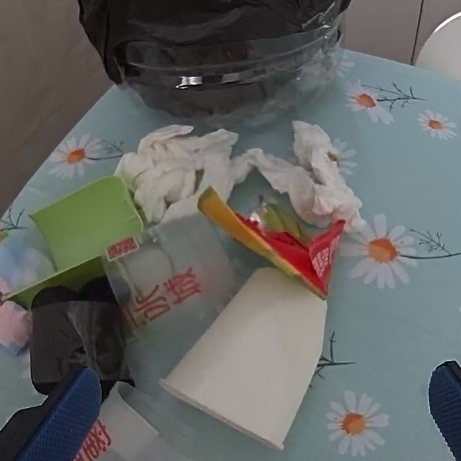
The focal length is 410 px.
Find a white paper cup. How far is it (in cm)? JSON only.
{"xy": [255, 356], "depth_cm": 20.8}
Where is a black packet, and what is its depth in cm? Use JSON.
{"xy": [75, 336], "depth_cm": 21.9}
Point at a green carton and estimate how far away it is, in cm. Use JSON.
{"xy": [85, 223], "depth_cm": 30.4}
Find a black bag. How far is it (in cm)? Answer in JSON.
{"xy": [225, 4], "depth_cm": 23.3}
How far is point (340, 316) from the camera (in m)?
0.275
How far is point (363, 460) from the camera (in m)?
0.224
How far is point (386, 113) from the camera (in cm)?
37.5
